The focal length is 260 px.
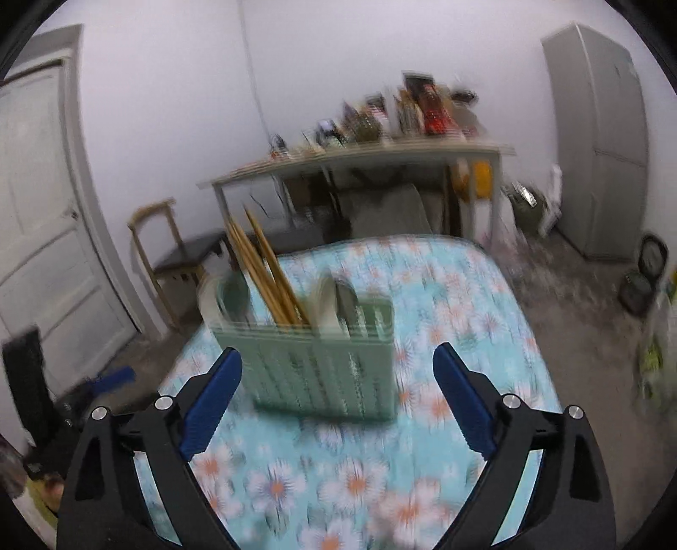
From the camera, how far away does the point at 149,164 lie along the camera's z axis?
111.7cm

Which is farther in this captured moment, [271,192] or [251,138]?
[271,192]

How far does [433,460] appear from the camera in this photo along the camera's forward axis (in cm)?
20.8

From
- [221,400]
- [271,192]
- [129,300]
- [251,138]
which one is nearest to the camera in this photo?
[221,400]

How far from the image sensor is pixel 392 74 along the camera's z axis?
1511 millimetres

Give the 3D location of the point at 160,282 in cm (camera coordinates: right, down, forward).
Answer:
(-102.7, 1.6, 129.0)

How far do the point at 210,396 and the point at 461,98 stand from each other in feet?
6.488

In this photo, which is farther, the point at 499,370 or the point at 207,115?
the point at 207,115

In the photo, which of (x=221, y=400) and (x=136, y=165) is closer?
(x=221, y=400)

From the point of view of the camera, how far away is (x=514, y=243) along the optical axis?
4.104ft

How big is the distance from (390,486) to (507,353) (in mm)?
230

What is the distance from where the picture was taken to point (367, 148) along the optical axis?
28.90 inches

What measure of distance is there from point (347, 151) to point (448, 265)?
1.647 feet

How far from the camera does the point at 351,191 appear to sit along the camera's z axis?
6.173 feet

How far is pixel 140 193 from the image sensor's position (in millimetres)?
1100

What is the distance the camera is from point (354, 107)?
4.879 ft

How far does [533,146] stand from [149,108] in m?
2.738

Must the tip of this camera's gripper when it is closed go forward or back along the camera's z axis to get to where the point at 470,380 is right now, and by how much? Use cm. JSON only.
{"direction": "back", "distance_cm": 4.7}

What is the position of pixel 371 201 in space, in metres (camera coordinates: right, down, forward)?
(0.200, -0.432, 1.390)

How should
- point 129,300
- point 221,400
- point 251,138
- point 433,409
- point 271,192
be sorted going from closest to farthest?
1. point 221,400
2. point 433,409
3. point 129,300
4. point 251,138
5. point 271,192

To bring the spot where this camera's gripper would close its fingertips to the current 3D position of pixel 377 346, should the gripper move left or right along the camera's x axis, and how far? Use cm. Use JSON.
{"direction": "right", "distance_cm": 3.2}

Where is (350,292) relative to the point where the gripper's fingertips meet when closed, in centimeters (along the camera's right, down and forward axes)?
(1.4, -2.4, 12.0)

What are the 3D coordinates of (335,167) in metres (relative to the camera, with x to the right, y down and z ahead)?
(0.000, -0.375, 0.816)

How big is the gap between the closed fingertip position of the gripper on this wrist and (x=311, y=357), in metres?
0.102

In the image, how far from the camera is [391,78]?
1534 mm

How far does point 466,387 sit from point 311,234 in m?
1.136

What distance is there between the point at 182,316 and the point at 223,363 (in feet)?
5.419
